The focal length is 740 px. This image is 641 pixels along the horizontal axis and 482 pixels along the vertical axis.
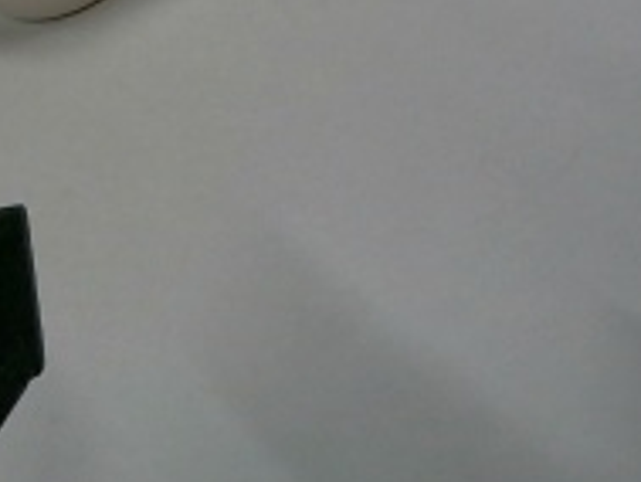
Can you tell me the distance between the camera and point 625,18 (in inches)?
6.05

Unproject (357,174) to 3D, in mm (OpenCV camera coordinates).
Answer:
(7, -13, 146)

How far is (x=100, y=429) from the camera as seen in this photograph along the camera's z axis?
0.127 metres

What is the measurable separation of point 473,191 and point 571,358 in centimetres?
3.6

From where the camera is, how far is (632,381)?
113 millimetres

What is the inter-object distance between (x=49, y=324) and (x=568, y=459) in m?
0.094

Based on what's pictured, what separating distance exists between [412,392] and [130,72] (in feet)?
0.347

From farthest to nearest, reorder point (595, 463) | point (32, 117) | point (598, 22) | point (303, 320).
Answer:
point (32, 117)
point (598, 22)
point (303, 320)
point (595, 463)

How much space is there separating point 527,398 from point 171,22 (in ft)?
0.417

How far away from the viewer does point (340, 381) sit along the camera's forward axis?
0.403 ft

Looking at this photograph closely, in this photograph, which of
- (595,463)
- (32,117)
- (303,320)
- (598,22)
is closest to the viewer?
(595,463)

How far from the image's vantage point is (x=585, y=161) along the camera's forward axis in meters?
0.136

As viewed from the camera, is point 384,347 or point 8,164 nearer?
point 384,347

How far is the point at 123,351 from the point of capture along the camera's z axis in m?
0.135

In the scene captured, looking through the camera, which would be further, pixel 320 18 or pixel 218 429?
pixel 320 18

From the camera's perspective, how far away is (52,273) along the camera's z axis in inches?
5.82

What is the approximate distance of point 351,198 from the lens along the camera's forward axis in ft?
0.468

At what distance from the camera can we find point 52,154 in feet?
0.548

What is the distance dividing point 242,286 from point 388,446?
0.040 meters

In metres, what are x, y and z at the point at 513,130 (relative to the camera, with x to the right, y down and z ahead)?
(0.038, -0.022, 0.144)

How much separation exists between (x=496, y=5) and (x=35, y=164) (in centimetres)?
11.1

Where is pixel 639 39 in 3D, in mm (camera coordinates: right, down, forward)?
(67, -42, 150)

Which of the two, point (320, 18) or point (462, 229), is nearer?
point (462, 229)
